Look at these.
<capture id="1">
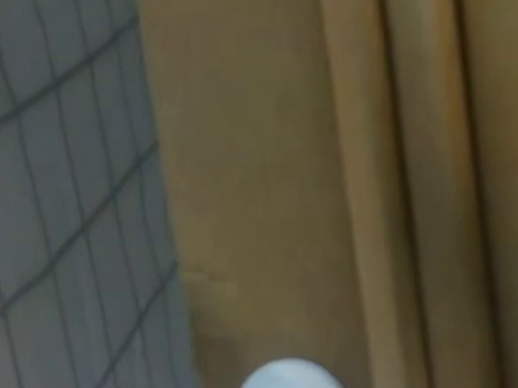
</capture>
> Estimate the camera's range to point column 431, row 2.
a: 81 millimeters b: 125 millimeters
b
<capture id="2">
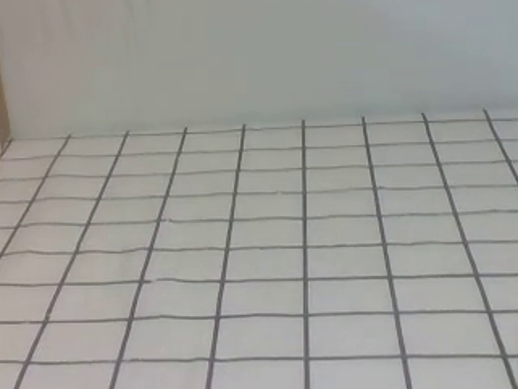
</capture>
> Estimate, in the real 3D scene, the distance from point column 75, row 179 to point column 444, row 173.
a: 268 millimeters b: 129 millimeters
a
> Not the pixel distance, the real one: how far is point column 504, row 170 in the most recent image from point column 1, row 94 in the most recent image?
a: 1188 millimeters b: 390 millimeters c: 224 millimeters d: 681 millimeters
b
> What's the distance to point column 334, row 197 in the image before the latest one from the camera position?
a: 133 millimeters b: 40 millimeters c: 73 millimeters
a
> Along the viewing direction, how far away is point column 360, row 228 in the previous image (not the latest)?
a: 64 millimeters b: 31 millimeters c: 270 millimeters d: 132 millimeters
d
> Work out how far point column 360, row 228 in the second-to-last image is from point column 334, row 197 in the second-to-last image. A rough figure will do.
5 millimeters.
